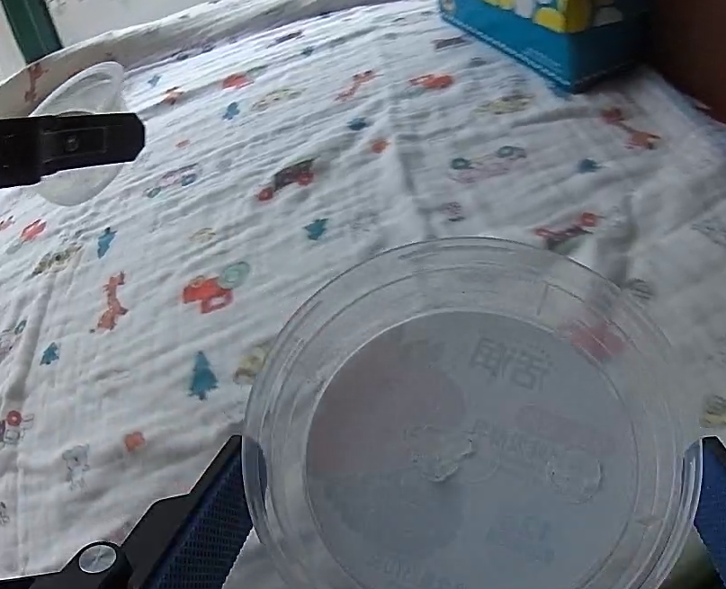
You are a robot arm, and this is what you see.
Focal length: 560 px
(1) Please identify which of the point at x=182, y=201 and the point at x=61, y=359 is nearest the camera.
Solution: The point at x=61, y=359.
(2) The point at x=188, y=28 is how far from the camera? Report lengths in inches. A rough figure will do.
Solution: 24 in.
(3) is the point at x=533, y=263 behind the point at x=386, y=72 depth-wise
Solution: No.
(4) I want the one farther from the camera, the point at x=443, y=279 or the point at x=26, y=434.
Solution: The point at x=26, y=434.
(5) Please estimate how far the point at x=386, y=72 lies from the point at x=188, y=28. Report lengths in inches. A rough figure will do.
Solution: 12 in.
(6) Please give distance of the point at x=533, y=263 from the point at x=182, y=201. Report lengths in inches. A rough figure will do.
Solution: 13 in.
